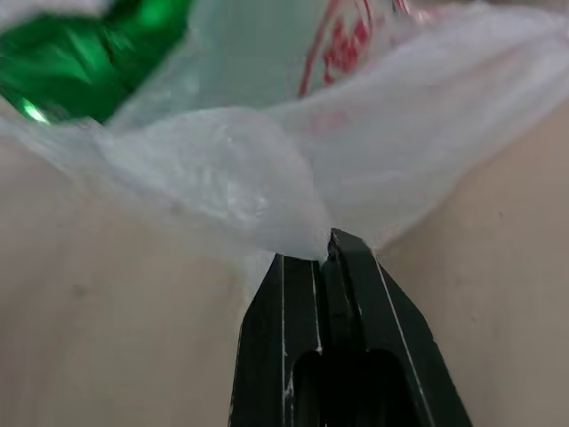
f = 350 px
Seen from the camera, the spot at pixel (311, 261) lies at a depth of 2.8 in.
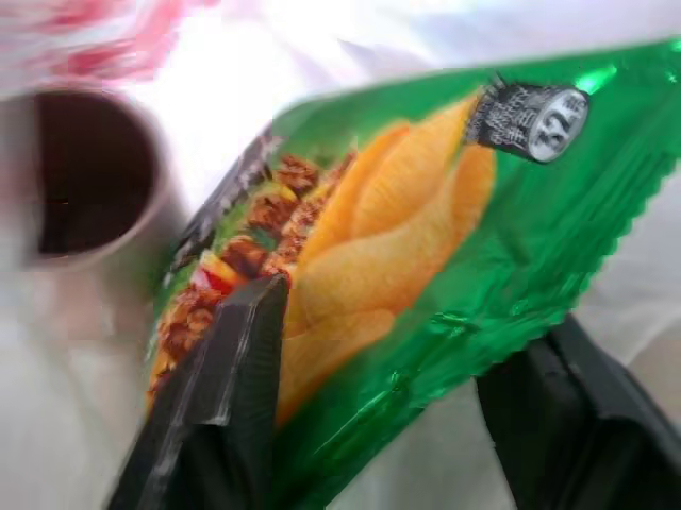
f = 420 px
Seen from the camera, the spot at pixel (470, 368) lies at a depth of 2.8 in.
